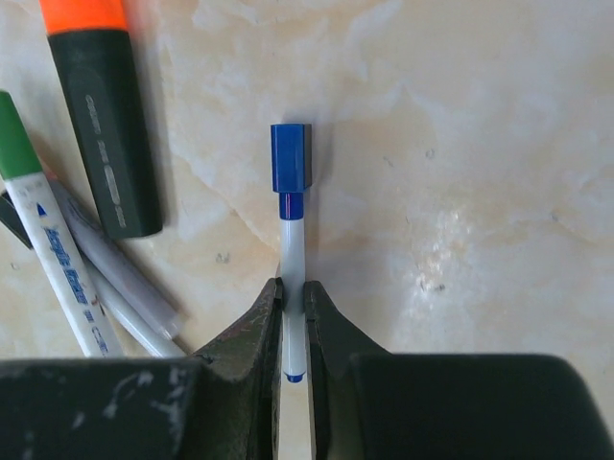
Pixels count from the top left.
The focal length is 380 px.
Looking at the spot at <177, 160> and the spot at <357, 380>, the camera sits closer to the spot at <357, 380>.
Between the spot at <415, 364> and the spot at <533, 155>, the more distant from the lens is the spot at <533, 155>.
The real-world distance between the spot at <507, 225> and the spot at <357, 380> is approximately 0.118m.
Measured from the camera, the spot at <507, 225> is 0.135m away.
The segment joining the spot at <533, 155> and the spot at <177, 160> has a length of 0.129m.
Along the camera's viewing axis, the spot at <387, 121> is 0.130m out.
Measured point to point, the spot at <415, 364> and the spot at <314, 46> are 0.120m apart.
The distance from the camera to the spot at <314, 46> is 0.127m.
